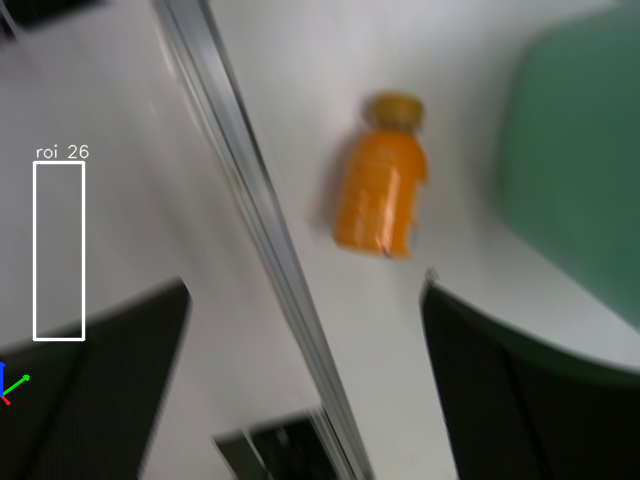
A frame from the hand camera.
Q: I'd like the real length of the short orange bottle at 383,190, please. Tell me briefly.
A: Around 11.4 centimetres long.
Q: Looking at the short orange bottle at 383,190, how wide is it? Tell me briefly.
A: 6.0 centimetres or so.
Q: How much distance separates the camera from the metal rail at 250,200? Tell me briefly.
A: Close to 32.8 centimetres.
